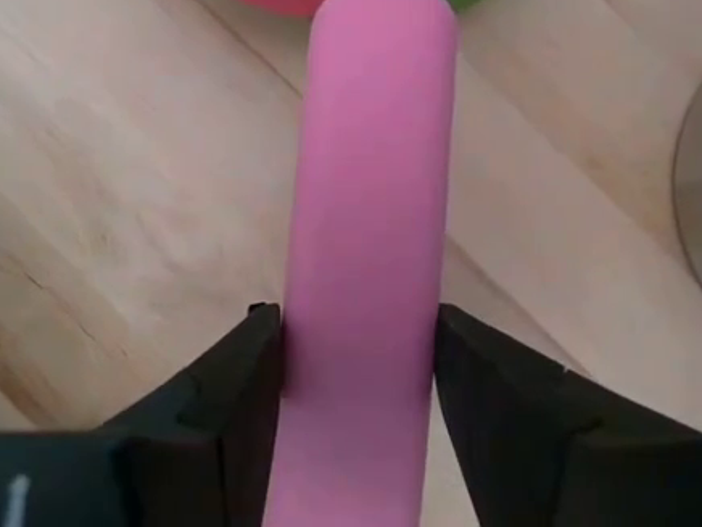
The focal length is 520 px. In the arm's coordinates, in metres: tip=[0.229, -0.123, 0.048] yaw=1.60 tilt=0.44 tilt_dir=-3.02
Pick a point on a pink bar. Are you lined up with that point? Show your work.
Pink bar: pixel (371, 189)
Spot straight below the gripper: (361, 333)
Error right in the picture ≈ 0.002 m
Error up in the picture ≈ 0.027 m
Picture right, in the arm's axes = (cos(yaw), sin(yaw)) = (cos(1.60), sin(1.60)) = (-0.029, 1.000)
Picture up, in the arm's axes = (-sin(yaw), cos(yaw)) = (-1.000, -0.029)
Move = error right · picture right + error up · picture up = 0.002 · (-0.029, 1.000) + 0.027 · (-1.000, -0.029) = (-0.027, 0.001) m
New position = tip + move = (0.229, -0.123) + (-0.027, 0.001) = (0.202, -0.122) m
Length of the move = √((-0.027)² + 0.001²) = 0.027 m
Lined up (within 0.02 m)? 0.027 ≥ 0.02, so no
